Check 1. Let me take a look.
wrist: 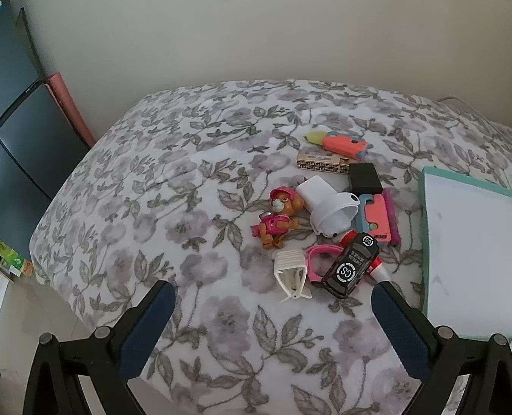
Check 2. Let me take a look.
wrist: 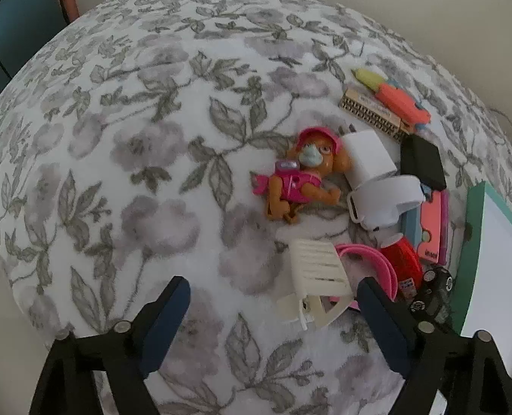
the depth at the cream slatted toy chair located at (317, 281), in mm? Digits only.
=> 112
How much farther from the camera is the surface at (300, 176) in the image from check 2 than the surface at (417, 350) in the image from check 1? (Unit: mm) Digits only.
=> 101
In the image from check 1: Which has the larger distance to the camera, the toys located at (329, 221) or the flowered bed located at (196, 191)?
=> flowered bed
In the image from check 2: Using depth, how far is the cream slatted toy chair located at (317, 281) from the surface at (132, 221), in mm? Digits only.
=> 139
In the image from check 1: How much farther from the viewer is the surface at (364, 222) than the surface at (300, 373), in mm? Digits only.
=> 66
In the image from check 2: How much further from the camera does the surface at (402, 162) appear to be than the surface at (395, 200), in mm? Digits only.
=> 55
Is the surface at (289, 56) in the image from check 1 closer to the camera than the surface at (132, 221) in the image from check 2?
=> No.
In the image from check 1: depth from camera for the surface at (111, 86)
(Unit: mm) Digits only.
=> 854
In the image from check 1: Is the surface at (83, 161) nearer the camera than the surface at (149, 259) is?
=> No.
